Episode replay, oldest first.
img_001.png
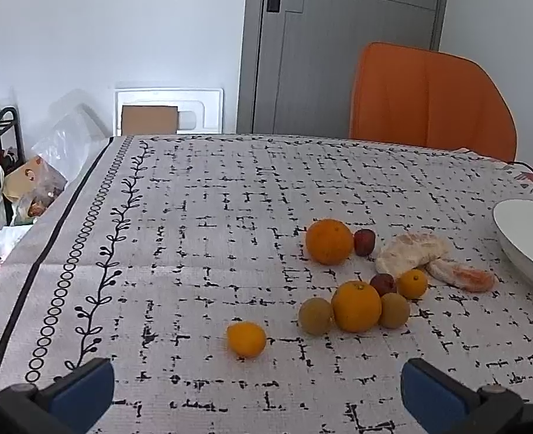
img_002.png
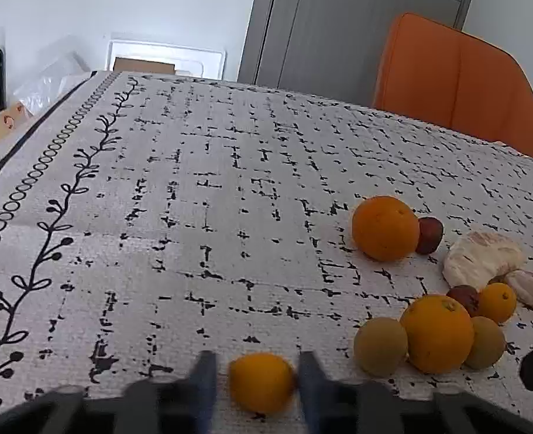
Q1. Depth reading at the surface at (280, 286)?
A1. 0.226 meters

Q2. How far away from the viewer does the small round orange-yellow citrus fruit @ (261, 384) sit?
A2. 0.152 meters

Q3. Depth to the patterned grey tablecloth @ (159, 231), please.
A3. 0.239 meters

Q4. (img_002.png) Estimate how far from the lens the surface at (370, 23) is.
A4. 1.634 meters

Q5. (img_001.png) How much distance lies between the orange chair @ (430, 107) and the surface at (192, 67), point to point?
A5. 1.102 meters

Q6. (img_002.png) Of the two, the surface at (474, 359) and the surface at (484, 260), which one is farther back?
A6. the surface at (484, 260)

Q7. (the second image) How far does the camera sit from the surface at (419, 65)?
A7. 0.782 meters

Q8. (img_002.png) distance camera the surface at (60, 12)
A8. 1.462 meters

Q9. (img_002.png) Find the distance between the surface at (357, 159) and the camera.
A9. 0.388 meters

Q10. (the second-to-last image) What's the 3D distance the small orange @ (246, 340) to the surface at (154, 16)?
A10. 1.685 meters

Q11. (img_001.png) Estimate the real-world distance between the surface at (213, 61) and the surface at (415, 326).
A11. 1.646 meters

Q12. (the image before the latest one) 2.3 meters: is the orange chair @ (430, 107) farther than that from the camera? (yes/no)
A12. no

